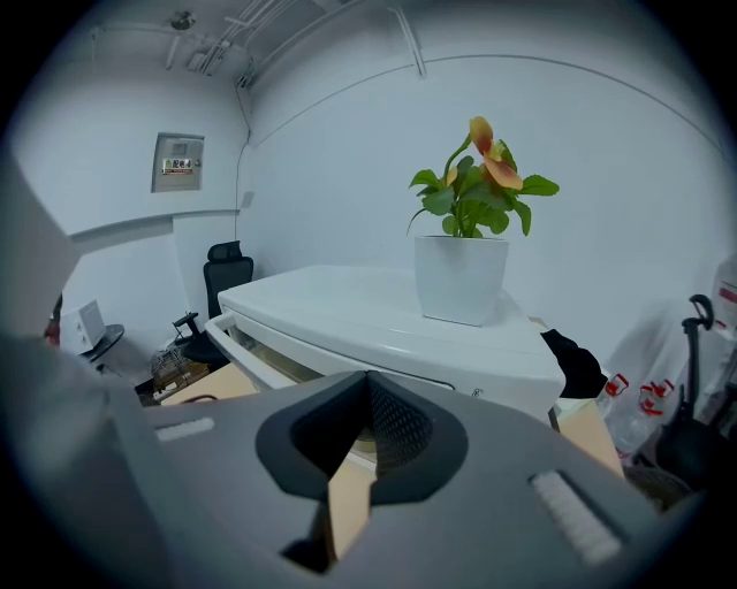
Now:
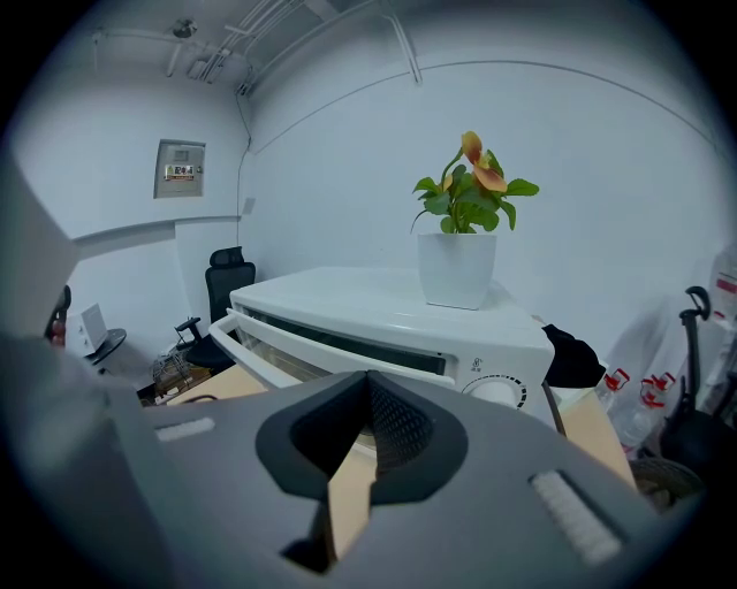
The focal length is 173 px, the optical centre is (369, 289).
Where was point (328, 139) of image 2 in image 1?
[328, 132]
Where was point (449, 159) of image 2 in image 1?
[455, 149]
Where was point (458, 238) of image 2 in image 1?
[463, 243]
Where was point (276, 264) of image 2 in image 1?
[275, 258]
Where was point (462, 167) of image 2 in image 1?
[469, 159]
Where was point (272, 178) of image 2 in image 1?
[271, 172]
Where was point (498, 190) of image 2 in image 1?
[511, 187]
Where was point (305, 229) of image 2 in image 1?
[304, 224]
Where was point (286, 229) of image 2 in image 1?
[284, 223]
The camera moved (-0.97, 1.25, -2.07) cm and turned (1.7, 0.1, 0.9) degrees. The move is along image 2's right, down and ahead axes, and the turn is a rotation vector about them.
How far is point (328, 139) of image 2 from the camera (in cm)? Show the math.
Same point in image 1: (328, 132)
Lens distortion: too large to triangulate
Depth: about 95.3 cm
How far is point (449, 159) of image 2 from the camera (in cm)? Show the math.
Same point in image 1: (455, 149)
Lens distortion: too large to triangulate
Depth: about 68.6 cm
